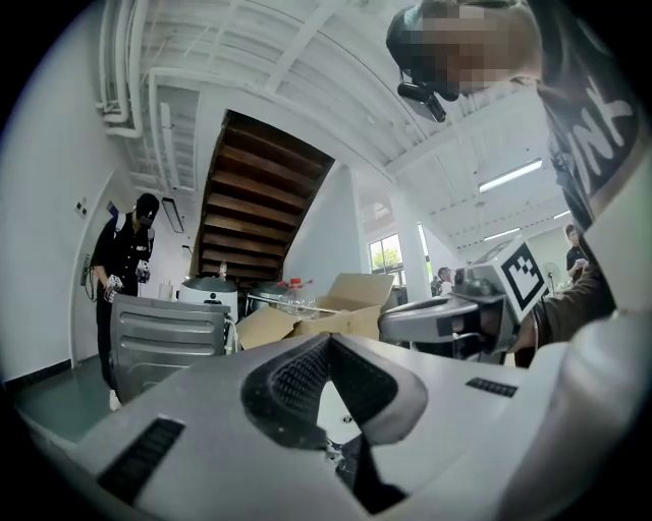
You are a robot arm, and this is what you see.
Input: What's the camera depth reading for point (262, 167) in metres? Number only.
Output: 1.46
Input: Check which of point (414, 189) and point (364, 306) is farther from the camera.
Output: point (414, 189)
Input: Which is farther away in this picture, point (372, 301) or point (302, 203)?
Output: point (302, 203)
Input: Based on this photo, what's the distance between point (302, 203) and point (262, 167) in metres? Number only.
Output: 0.69
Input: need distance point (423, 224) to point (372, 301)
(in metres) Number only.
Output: 2.80
